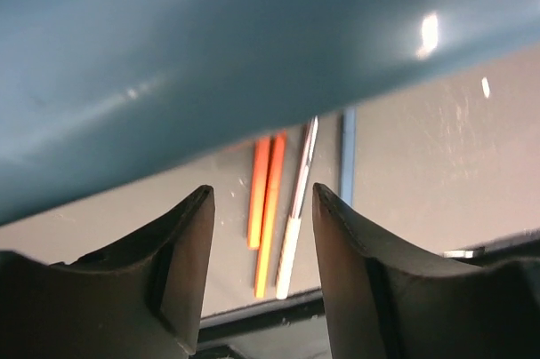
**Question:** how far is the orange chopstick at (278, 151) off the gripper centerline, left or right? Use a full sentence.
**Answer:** Measured left/right from the fingertips, the orange chopstick at (278, 151) sits 0.7 cm to the right.

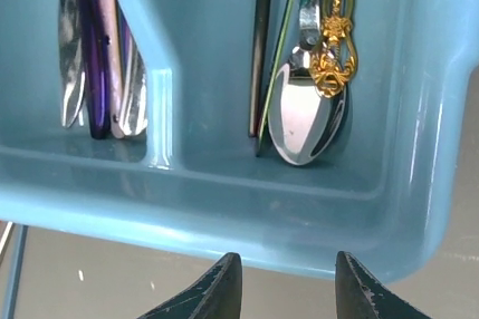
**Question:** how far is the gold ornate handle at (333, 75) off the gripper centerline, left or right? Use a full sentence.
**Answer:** Measured left/right from the fingertips, the gold ornate handle at (333, 75) sits 2.2 cm to the right.

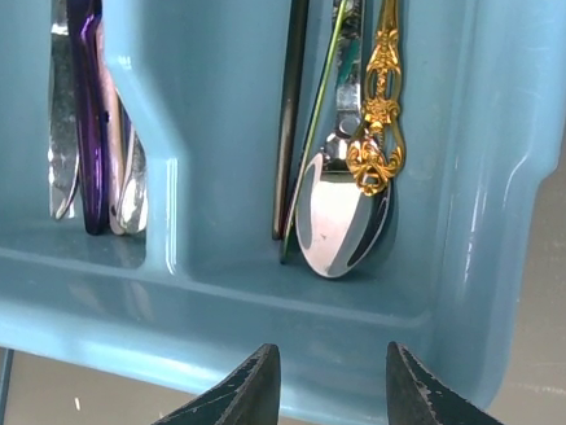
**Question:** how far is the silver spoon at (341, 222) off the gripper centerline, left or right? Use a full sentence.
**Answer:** Measured left/right from the fingertips, the silver spoon at (341, 222) sits 0.2 cm to the right.

